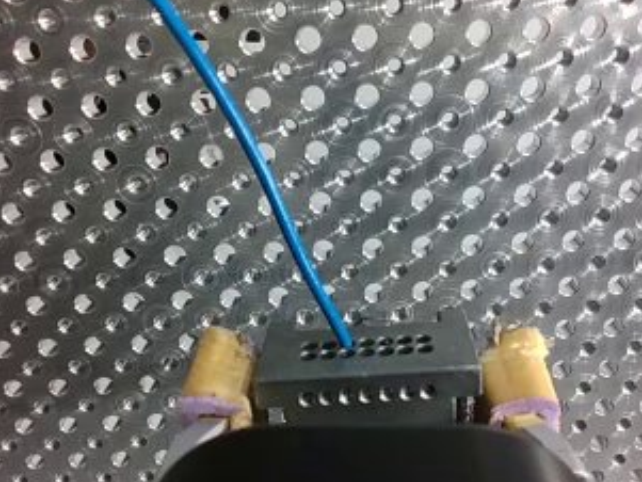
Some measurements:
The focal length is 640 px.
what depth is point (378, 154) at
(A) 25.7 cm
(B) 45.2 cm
A
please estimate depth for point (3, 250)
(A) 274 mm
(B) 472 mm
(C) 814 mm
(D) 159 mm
A
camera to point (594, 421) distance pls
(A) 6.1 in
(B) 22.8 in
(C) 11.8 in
C
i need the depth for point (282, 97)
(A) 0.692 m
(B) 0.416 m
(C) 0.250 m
C
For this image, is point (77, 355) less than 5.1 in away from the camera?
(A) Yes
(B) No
B
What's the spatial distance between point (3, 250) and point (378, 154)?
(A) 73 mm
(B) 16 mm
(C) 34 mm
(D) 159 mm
D
